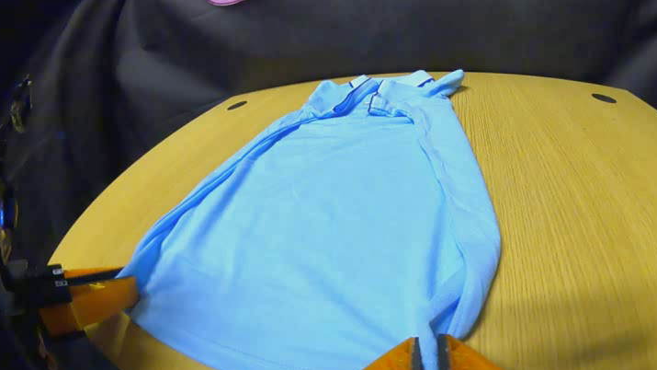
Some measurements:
So how much further back is the spot at 603,138 than the spot at 316,292, then? Reply in plain English.

Depth difference is 7.9 centimetres.

does the camera sit more than 100 centimetres from the spot at 412,80
Yes or no?

no

Depth to the spot at 521,82, please. Reply in plain English.

Roughly 49.0 centimetres.

I'd like the distance from the camera to the spot at 562,167. Reply in plain English.

23.3 centimetres from the camera.

When you look at this photo, can you tell me which of the two, the spot at 506,65 or the spot at 233,45, is positioned farther away from the camera that took it? Reply in plain English.

The spot at 233,45 is farther.

